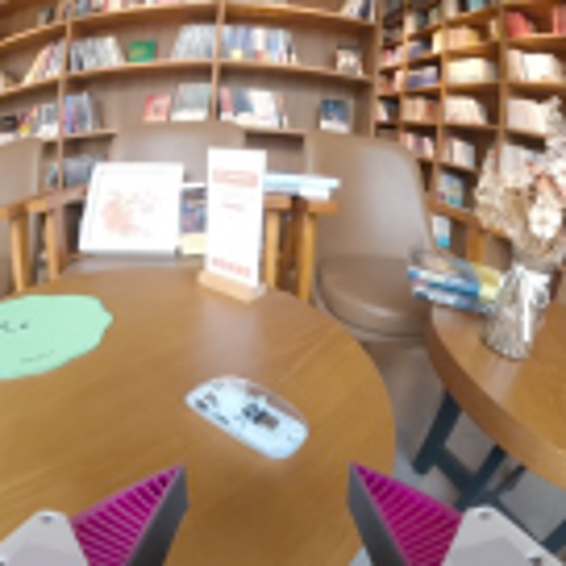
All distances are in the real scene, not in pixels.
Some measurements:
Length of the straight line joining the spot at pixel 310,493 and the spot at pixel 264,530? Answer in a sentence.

I'd say 1.9 inches.

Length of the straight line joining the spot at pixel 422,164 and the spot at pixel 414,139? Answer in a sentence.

I'd say 11.2 inches.

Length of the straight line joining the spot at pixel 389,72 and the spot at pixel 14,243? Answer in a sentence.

I'd say 169.2 inches.

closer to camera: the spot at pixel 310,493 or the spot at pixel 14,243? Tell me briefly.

the spot at pixel 310,493

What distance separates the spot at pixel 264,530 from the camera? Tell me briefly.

Maybe 8.1 inches.

